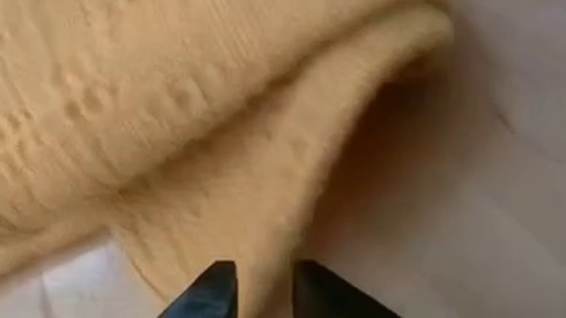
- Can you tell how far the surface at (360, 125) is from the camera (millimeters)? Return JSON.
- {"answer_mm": 129}
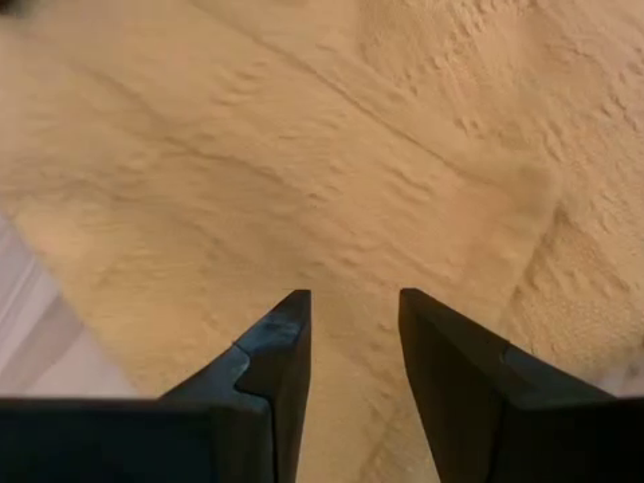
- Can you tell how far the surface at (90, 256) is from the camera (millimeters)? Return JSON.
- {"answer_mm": 173}
